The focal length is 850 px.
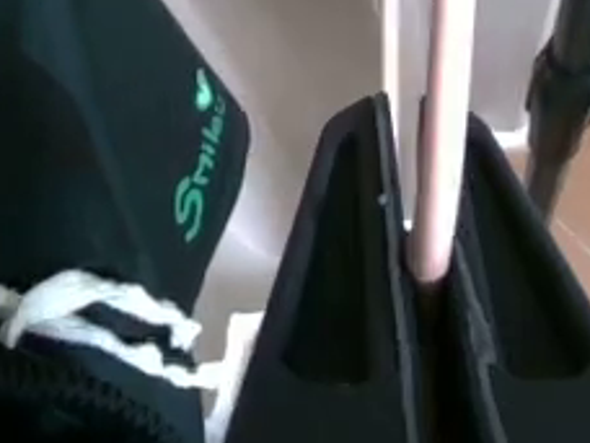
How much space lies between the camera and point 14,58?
238mm

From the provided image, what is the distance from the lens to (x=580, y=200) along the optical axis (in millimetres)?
1127

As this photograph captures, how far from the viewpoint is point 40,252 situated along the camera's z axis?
0.220 m

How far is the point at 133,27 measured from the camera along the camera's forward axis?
36.8 centimetres

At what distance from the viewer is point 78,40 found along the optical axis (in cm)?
29.5

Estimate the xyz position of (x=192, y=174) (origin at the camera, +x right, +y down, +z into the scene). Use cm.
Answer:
(-5.3, -2.5, 44.6)

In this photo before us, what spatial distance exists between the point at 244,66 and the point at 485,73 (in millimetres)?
415

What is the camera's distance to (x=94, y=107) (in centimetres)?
30.9

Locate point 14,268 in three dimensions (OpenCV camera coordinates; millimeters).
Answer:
(-68, 11, 211)

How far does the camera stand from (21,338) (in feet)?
0.632

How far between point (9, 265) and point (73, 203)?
33mm

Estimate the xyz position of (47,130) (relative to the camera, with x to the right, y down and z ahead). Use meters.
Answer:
(-0.069, -0.026, 0.241)

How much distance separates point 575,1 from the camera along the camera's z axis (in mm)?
290

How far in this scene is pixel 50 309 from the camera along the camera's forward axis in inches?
7.84

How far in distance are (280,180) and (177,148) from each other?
381 millimetres
